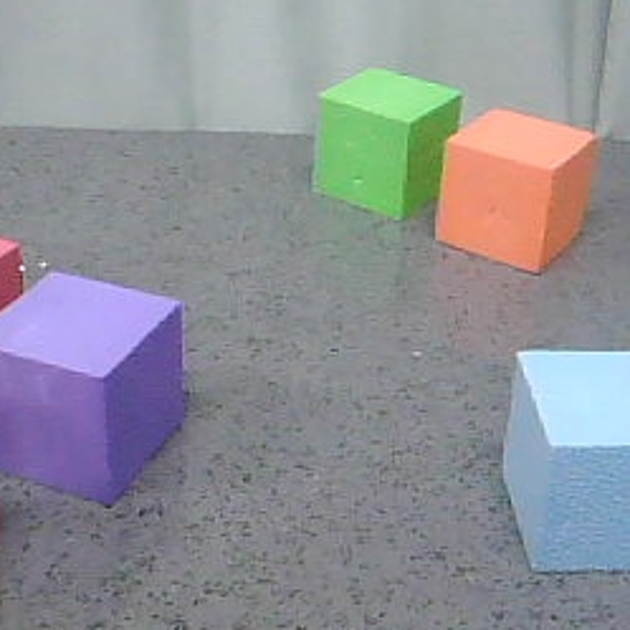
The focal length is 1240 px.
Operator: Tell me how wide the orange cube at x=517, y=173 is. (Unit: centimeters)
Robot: 8.1 centimeters.
